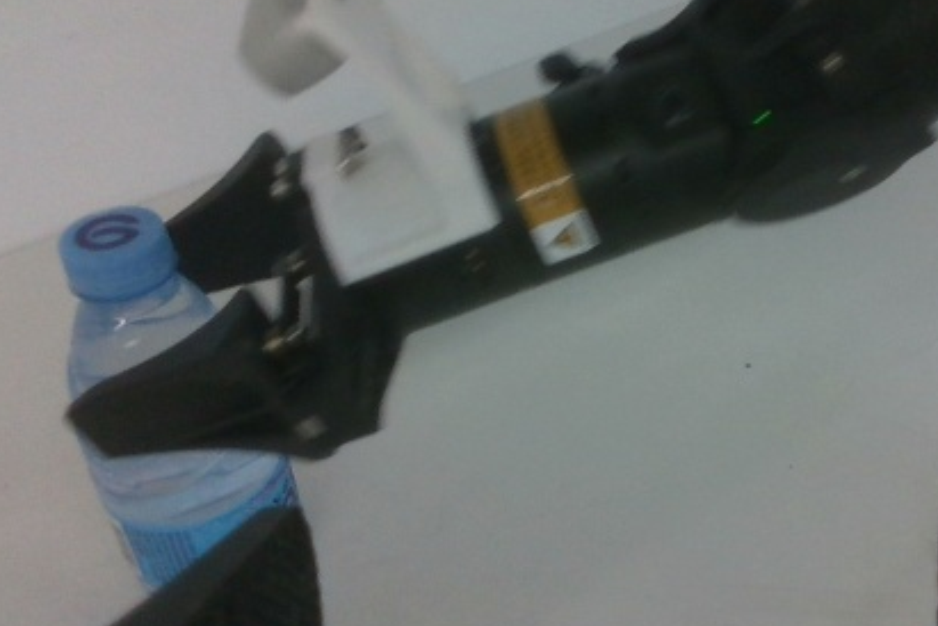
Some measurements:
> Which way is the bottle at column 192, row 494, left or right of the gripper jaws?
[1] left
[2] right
[1] left
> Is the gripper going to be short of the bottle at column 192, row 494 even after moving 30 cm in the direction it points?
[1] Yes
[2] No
[2] No
